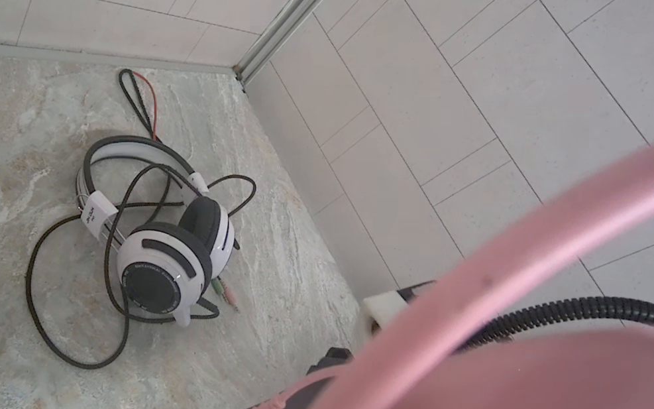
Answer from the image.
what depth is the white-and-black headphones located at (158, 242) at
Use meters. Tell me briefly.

I'd say 0.425 m.

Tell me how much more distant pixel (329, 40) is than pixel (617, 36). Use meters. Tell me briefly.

Something like 0.176 m.

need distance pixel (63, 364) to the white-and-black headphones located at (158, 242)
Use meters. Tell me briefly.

Looks like 0.140 m.

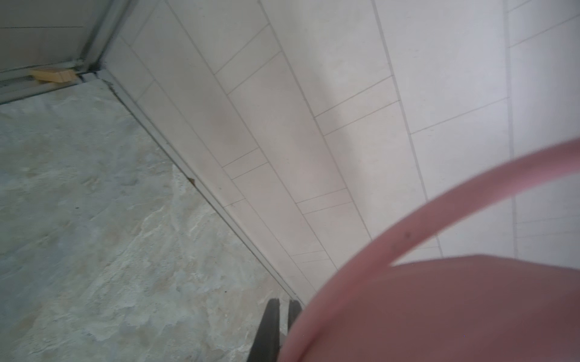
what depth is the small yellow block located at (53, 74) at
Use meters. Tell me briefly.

I'd say 0.341 m.

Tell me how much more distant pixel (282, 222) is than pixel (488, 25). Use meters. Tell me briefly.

Something like 0.313 m.

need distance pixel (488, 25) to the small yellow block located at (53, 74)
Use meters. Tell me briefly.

Looks like 0.643 m.

